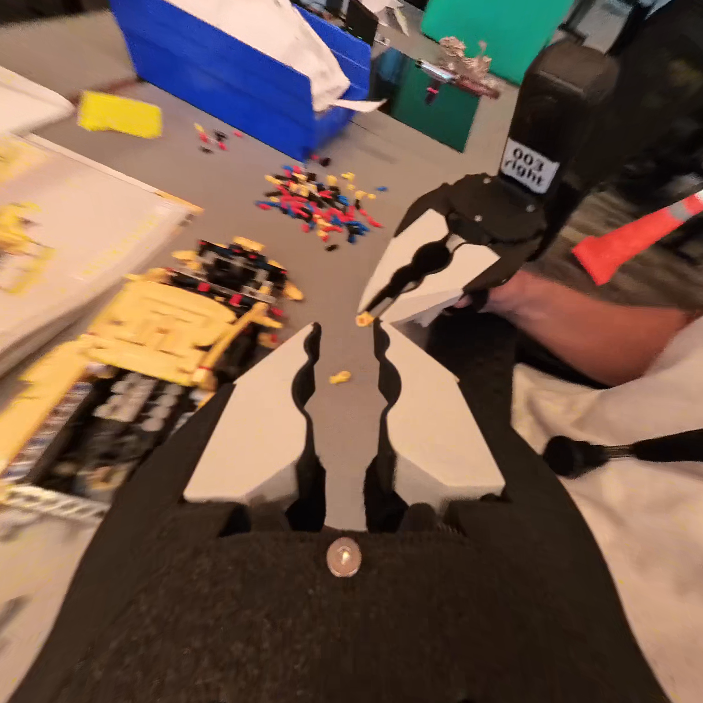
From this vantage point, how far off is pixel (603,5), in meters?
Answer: Looks like 3.529 meters.
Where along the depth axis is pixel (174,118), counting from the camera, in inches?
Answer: The camera is 15.7 inches from pixel (174,118).
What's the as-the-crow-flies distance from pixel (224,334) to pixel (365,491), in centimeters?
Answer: Best guess: 15.8 centimeters.
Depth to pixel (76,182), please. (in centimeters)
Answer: It's about 30.0 centimeters away.
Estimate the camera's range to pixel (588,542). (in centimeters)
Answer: 5.5 centimeters, roughly.
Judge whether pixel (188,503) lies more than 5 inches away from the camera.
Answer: No
